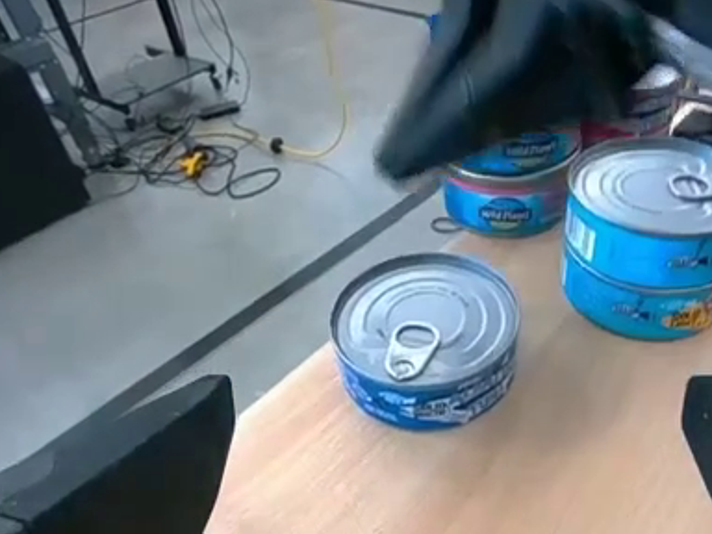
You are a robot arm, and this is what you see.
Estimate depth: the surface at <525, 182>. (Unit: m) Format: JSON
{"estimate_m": 0.322}

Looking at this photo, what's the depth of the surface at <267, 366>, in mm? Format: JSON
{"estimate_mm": 1638}

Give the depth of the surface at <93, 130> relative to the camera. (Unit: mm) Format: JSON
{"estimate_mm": 2818}

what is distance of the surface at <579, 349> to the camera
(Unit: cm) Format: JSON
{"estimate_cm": 28.0}

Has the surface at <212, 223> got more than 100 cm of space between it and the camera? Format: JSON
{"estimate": true}

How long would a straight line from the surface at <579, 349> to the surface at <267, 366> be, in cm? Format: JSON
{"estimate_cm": 141.9}

